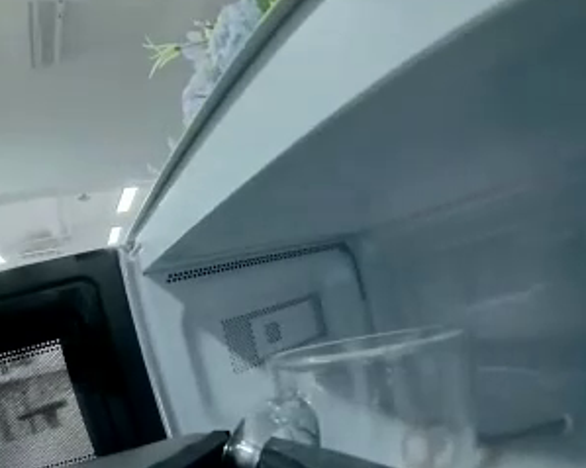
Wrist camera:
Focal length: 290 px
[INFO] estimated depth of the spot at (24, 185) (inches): 78
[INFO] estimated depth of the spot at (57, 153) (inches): 86
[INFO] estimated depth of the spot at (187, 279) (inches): 9
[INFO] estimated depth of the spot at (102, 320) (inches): 8
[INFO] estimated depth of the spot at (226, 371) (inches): 9
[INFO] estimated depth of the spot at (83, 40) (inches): 82
